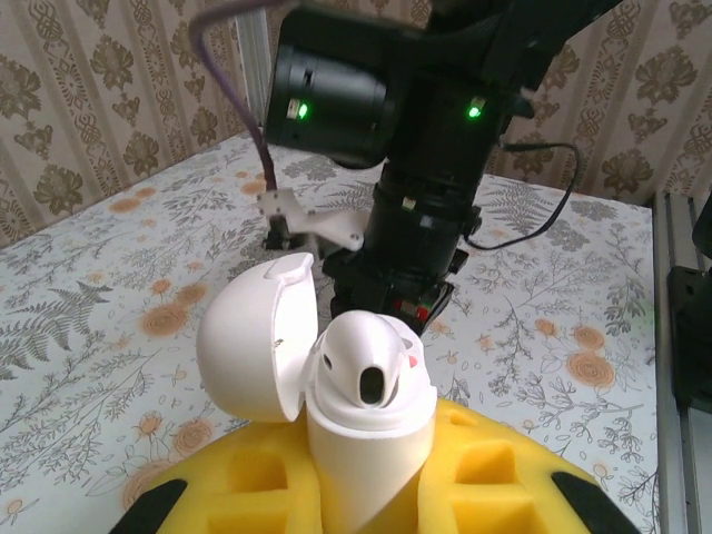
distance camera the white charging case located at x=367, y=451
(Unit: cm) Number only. 6
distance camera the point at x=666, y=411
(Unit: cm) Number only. 35
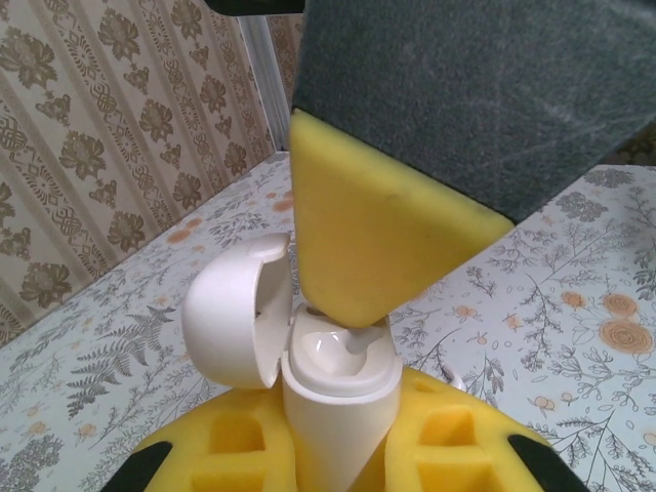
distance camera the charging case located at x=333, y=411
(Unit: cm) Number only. 6
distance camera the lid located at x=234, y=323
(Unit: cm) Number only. 6
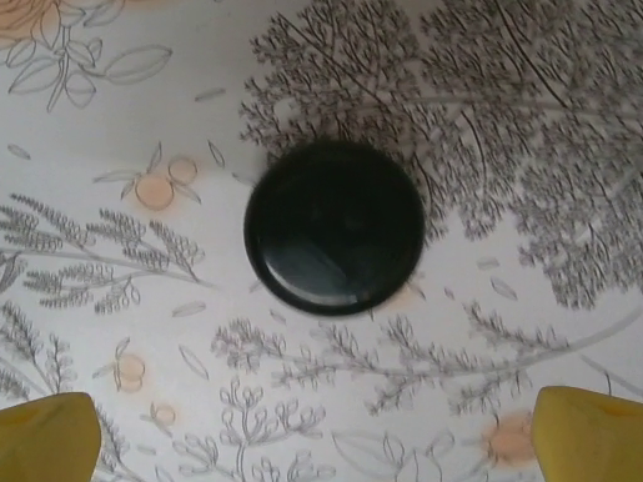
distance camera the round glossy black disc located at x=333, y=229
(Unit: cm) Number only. 13
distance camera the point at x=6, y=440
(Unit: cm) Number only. 7
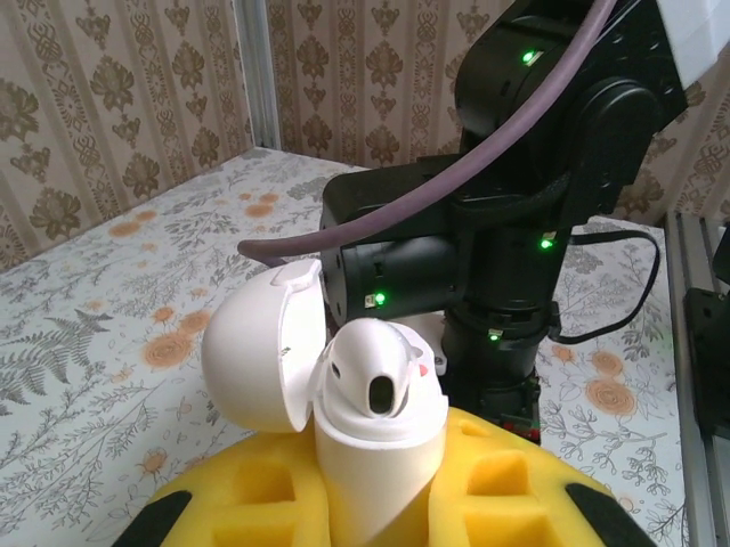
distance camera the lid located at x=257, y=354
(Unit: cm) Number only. 6
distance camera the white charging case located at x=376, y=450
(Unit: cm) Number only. 6
